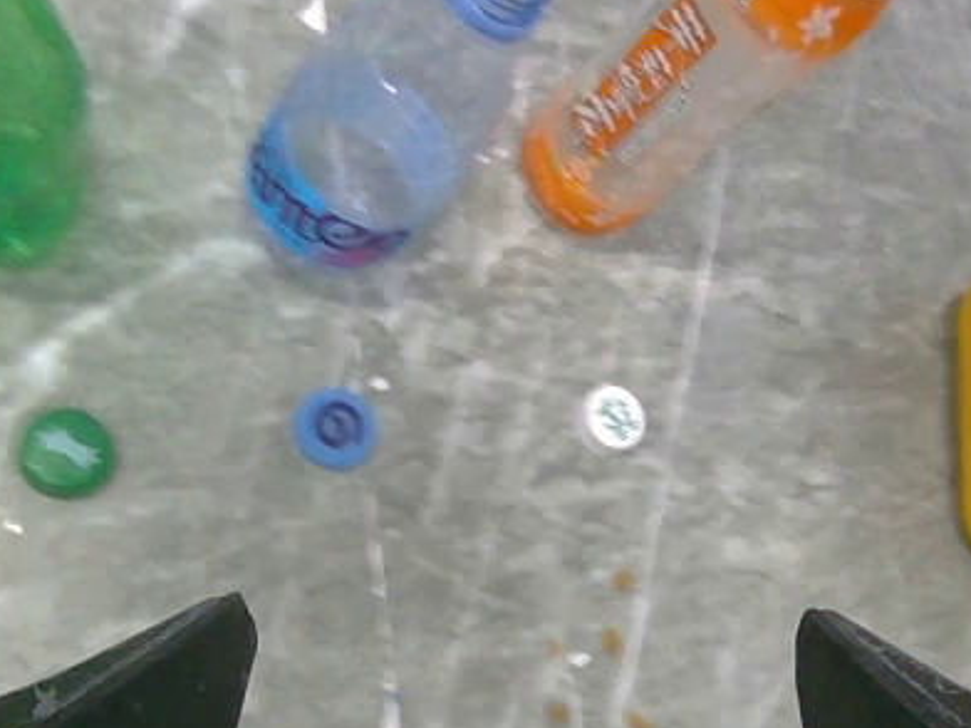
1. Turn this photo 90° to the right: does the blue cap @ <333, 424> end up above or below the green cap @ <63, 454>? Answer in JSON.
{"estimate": "below"}
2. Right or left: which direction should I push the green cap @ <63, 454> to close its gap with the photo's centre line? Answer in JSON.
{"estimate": "right"}
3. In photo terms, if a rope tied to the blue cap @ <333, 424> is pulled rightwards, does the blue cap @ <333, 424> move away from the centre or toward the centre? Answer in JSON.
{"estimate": "toward the centre"}
